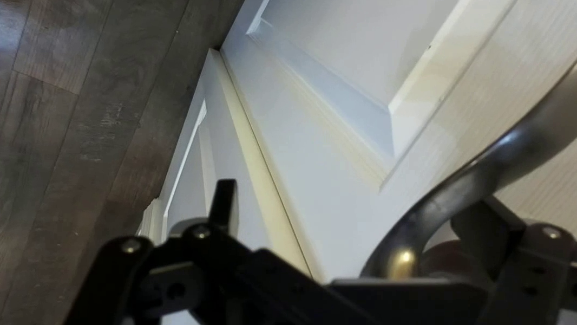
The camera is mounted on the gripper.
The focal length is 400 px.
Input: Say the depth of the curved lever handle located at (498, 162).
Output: Approximately 14 cm.
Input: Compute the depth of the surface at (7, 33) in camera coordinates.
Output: Somewhere near 88 cm.
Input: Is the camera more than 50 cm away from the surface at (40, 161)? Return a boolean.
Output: true
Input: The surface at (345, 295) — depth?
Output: That's 9 cm.
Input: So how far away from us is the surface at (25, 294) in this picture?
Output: I'd say 118 cm.
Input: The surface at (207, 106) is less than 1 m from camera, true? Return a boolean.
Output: true
